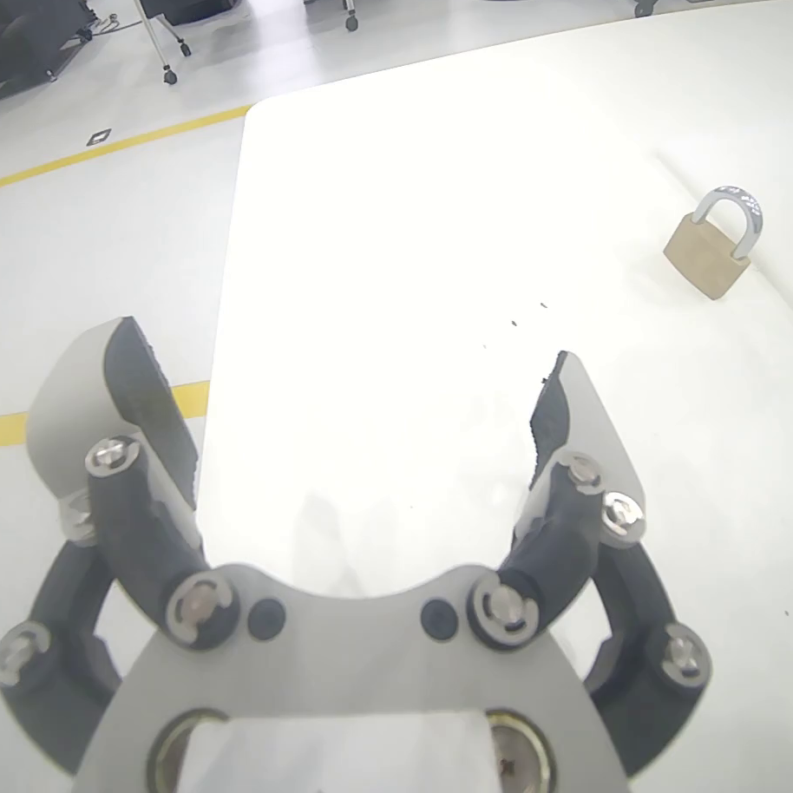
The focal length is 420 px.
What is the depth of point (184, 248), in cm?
157.3
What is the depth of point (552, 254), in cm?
28.5
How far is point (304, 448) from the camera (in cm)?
24.5
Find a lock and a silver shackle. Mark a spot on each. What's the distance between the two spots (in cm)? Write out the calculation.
Lock: at (698, 250), depth ≈ 24.1 cm
Silver shackle: at (752, 209), depth ≈ 22.3 cm
Gap in the image plane ≈ 2.8 cm
Depth gap = 24.1 - 22.3 = 1.8 cm
Total distance = √(gap in the image plane² + depth gap²) = √(2.8² + 1.8²) = 3.3 cm
